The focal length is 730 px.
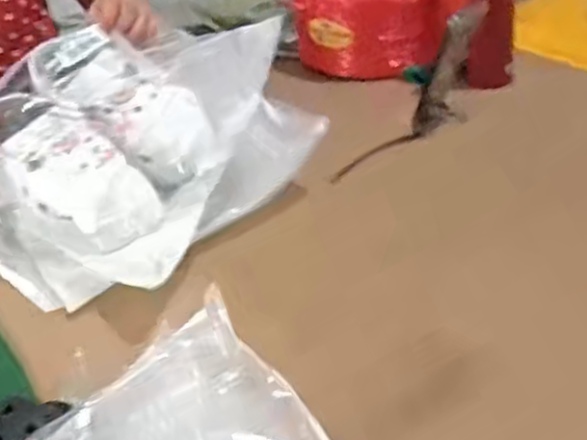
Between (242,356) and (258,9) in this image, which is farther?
(258,9)

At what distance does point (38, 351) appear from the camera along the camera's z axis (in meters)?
0.660

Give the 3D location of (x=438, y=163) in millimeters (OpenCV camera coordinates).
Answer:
(194, -76, 968)

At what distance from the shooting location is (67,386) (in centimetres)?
63.0

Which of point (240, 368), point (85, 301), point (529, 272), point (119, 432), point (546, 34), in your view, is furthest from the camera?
point (546, 34)

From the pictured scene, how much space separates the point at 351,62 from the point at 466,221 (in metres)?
0.271

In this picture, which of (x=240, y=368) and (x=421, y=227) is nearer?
(x=240, y=368)

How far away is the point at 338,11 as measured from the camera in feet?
3.173

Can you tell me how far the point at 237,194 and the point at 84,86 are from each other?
0.666ft

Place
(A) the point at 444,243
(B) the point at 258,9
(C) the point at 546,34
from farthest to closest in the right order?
(C) the point at 546,34 → (B) the point at 258,9 → (A) the point at 444,243

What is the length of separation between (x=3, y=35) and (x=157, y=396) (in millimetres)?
718

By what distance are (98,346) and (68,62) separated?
35.6 cm

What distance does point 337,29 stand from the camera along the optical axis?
38.47 inches

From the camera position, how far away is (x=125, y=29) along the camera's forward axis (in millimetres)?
868

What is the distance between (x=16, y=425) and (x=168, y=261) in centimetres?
20.3

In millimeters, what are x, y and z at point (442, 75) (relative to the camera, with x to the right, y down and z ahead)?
(179, -174, 864)

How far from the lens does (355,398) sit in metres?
0.536

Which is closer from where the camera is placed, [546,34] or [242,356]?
[242,356]

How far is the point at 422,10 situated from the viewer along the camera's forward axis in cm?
94.7

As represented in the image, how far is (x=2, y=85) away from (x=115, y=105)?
0.521 feet

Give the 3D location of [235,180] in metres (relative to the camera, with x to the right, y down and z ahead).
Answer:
(-0.060, -0.041, 0.772)

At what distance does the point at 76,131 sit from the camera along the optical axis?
76.8 cm

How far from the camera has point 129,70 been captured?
31.91 inches
